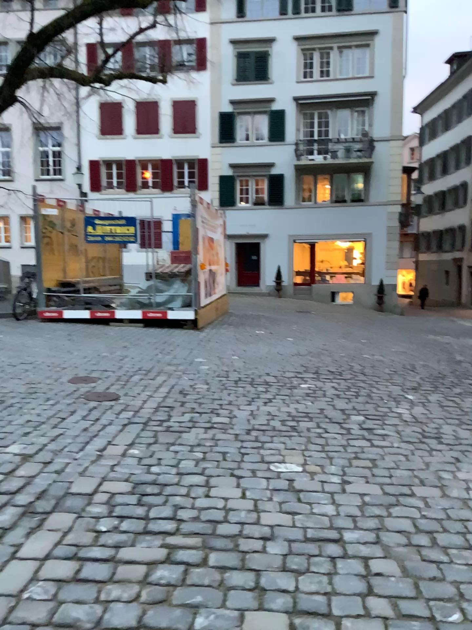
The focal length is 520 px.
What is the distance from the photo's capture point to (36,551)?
2.28m

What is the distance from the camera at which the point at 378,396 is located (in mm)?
4867

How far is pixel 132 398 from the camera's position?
15.2 ft

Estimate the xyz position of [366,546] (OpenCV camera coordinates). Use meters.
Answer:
(0.60, 1.08, 2.36)

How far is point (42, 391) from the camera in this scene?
4.75 m

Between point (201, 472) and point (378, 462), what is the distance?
3.74ft

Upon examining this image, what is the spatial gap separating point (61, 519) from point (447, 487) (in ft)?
6.92

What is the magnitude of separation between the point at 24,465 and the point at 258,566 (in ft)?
5.56

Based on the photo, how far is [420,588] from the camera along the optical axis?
6.82 feet

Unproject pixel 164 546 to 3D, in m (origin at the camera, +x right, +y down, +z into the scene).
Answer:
(-0.32, 1.07, 2.34)

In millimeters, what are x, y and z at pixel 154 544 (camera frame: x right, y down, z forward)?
(-363, 1067, 2355)

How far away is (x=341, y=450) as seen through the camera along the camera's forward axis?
355 cm

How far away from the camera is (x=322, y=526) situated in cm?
253

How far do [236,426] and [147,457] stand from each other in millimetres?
892

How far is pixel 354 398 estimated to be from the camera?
4.80 m

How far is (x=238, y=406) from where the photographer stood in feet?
14.9

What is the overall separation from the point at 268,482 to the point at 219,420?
1.16 meters
